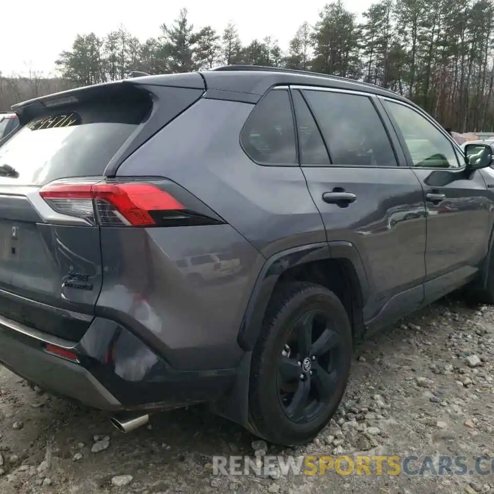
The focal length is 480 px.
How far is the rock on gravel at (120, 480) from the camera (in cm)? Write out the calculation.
Edges: (111, 482), (132, 479)
Actual span ≈ 9.8 cm
Span in pixels = √((132 - 111)² + (482 - 479)²) = 21 px
Distance from the camera = focal length × actual span / span in pixels = 480 × 9.8 / 21 = 224.0 cm
